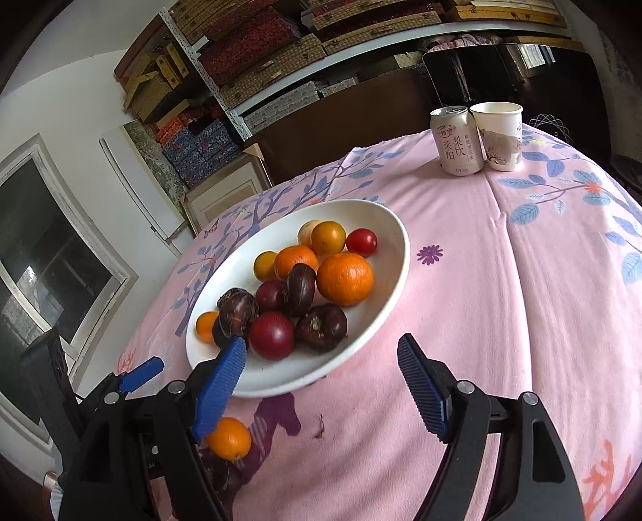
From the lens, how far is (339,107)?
2.914 ft

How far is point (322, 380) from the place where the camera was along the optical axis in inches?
6.93

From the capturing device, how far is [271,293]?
21.4 centimetres

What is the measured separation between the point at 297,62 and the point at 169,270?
1305mm

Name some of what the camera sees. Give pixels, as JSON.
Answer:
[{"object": "white wall", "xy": [76, 92]}]

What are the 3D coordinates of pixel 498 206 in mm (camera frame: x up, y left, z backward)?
(70, -186, -207)

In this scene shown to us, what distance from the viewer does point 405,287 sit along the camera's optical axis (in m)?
0.20

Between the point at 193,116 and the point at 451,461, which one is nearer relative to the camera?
the point at 451,461

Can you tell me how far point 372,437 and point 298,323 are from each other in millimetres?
102

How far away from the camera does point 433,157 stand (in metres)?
0.34

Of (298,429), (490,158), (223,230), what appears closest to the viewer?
(298,429)

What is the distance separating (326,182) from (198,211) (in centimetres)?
118.3

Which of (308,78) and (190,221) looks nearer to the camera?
(308,78)

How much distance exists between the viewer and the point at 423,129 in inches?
33.67

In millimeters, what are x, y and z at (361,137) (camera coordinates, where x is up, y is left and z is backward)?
(594, -171, -957)

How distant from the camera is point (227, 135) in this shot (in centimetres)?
113.2

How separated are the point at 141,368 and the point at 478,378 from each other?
11.60 inches

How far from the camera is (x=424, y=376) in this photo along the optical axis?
8.4cm
